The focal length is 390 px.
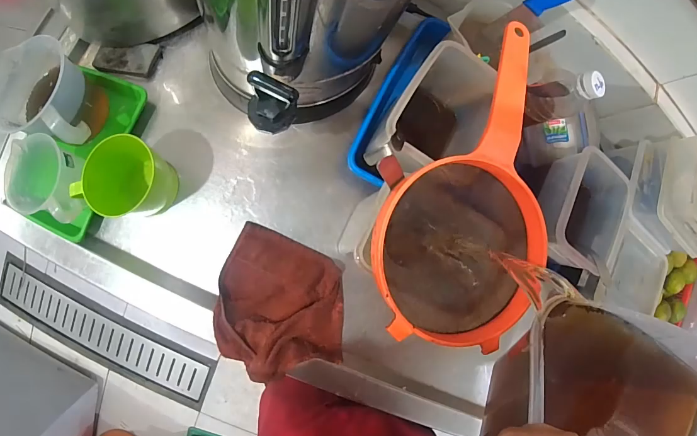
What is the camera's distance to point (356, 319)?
1.725 feet

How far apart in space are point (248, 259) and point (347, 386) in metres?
0.227

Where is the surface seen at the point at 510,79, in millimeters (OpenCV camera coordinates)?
(150, -140, 331)

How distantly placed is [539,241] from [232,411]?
141.4 cm

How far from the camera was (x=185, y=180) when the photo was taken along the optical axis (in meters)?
0.496

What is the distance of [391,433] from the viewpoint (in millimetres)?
482

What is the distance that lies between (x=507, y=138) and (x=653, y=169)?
31.6 cm

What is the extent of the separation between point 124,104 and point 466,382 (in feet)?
2.206

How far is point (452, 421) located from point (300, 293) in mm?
309

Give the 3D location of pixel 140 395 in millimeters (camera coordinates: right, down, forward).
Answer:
(-865, 671, 1283)

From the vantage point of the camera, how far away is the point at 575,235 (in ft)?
1.571

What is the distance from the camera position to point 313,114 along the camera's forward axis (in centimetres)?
51.3

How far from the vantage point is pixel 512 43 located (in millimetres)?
337

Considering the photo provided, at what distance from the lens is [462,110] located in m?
0.493

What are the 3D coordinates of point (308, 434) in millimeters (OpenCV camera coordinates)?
(-61, 306, 489)

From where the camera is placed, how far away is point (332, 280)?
0.506m

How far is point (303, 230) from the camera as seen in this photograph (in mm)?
523
